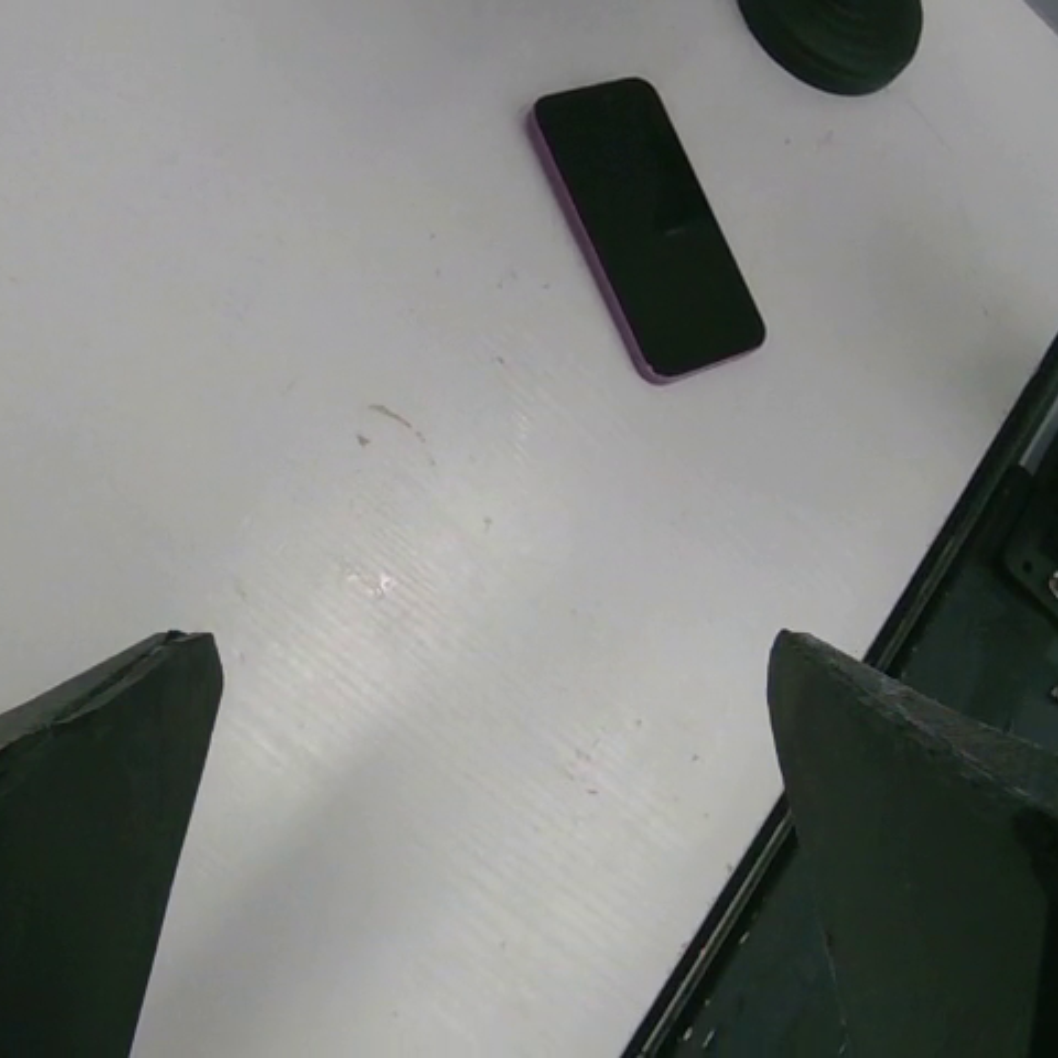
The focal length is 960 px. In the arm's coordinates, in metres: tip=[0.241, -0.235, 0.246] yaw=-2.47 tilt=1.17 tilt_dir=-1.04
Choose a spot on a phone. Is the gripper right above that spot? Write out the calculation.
Phone: pixel (644, 221)
Spot straight below the gripper: (310, 742)
Offset right in the picture ≈ 0.140 m
Offset up in the picture ≈ 0.240 m
Picture right, in the arm's axes = (cos(yaw), sin(yaw)) = (cos(-2.47), sin(-2.47)) = (-0.783, -0.622)
Picture up, in the arm's axes = (-sin(yaw), cos(yaw)) = (0.622, -0.783)
Move = offset right × picture right + offset up × picture up = 0.140 × (-0.783, -0.622) + 0.240 × (0.622, -0.783) = (0.040, -0.275) m
Goal = tip + move = (0.241, -0.235) + (0.040, -0.275) = (0.281, -0.510) m
Length of the move = √(0.040² + (-0.275)²) = 0.278 m
Lined up (within 0.02 m)? 0.278 ≥ 0.02, so no
